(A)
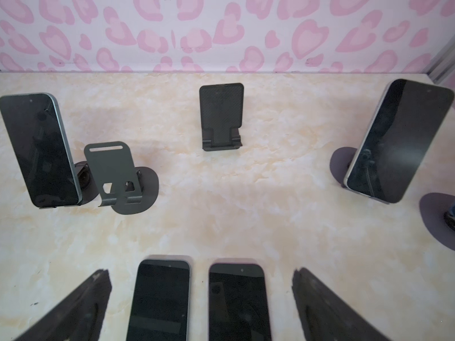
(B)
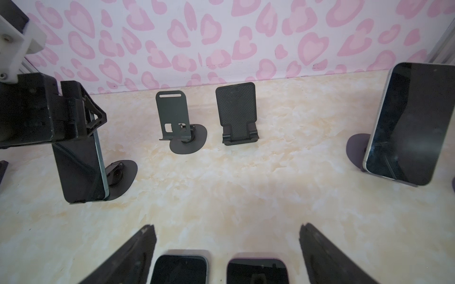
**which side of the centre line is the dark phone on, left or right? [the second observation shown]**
Right

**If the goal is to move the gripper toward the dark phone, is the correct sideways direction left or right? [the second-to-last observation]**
Left

